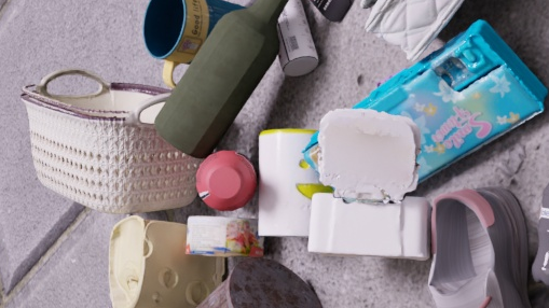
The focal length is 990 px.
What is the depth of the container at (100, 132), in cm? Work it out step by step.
Edge pixels: (33, 161), (200, 161)
Actual span ≈ 20.1 cm
Apparent span = 200 - 33 = 167 px
Depth = focal length · actual span / apparent span = 990 · 20.1 / 167 = 119.2 cm
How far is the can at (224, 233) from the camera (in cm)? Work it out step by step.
Edge pixels: (185, 240), (262, 242)
Actual span ≈ 8.4 cm
Apparent span = √((262 - 185)² + (242 - 240)²) = 77 px
Depth = focal length · actual span / apparent span = 990 · 8.4 / 77 = 108.0 cm
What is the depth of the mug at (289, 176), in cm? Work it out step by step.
Edge pixels: (293, 128), (293, 236)
Actual span ≈ 11.0 cm
Apparent span = 236 - 128 = 108 px
Depth = focal length · actual span / apparent span = 990 · 11.0 / 108 = 100.8 cm
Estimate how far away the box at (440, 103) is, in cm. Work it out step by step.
Edge pixels: (418, 174), (547, 88)
Actual span ≈ 14.0 cm
Apparent span = √((547 - 418)² + (174 - 88)²) = 155 px
Depth = focal length · actual span / apparent span = 990 · 14.0 / 155 = 89.4 cm
